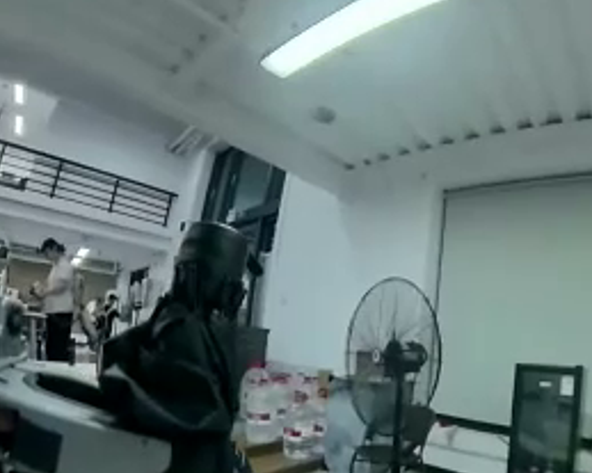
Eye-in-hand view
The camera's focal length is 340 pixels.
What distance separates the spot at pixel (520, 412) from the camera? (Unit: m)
1.42
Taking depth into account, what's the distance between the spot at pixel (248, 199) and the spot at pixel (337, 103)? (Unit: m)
3.85
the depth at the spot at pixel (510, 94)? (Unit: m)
2.18
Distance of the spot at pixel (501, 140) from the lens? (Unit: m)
2.61
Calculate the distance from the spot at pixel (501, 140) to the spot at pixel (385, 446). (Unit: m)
2.65
